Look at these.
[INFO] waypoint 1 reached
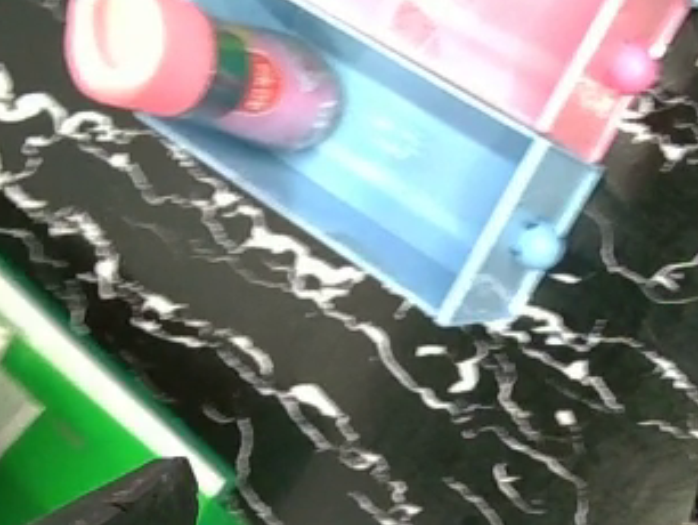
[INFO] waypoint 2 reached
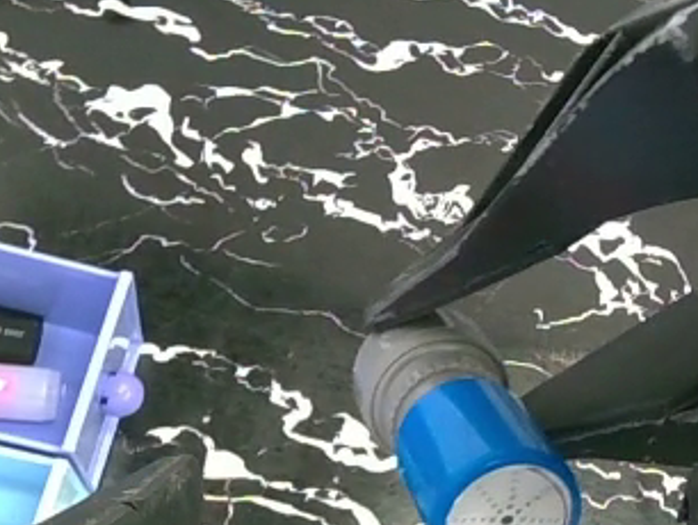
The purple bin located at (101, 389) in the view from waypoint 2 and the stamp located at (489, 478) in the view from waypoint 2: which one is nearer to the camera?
The stamp.

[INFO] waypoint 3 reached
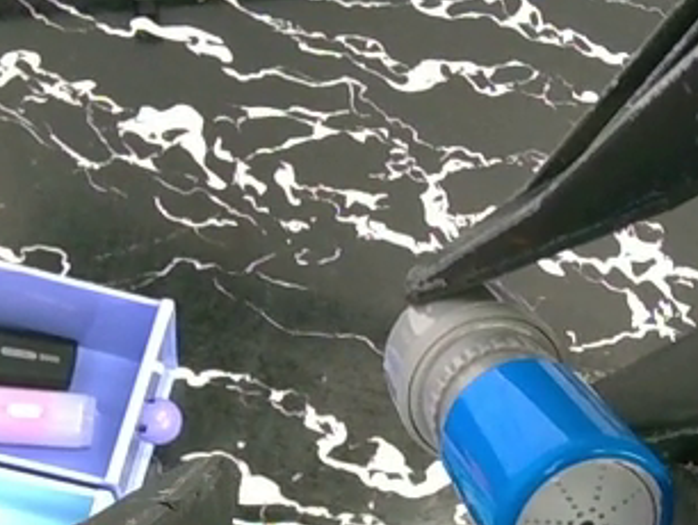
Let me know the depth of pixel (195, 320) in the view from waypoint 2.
43.4cm.

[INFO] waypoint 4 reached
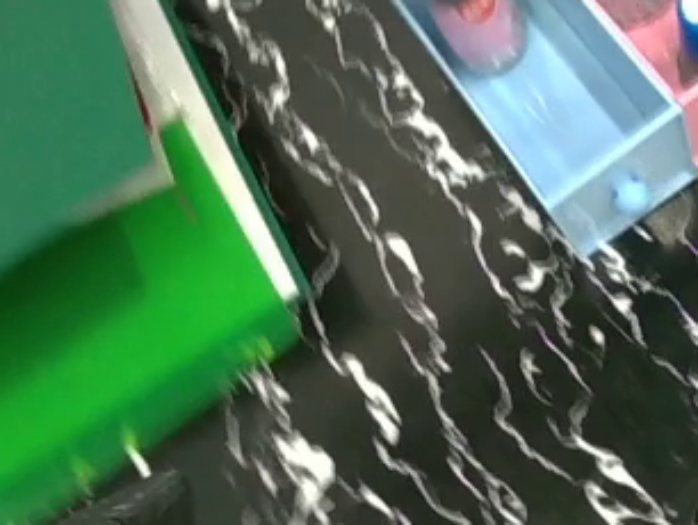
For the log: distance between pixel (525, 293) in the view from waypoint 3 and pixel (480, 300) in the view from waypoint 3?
30.9cm.

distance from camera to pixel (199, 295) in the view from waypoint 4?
55.1cm.

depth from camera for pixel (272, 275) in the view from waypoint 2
44.9cm.

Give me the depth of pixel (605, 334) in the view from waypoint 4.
44.8cm.

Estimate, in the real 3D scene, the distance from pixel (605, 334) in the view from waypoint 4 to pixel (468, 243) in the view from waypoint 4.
9.4cm.

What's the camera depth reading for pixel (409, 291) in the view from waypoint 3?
16.9cm.

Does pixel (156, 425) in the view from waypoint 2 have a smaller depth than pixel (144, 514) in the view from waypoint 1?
No.

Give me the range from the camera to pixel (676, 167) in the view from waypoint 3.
11.8cm.

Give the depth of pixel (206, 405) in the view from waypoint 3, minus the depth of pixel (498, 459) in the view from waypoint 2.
27.3cm.

